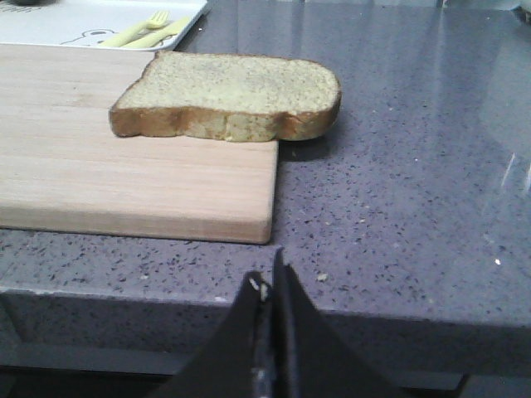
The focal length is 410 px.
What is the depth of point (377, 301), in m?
0.17
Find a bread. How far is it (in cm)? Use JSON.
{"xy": [231, 97], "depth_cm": 26.9}
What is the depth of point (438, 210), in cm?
22.8
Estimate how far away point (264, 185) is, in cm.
21.6
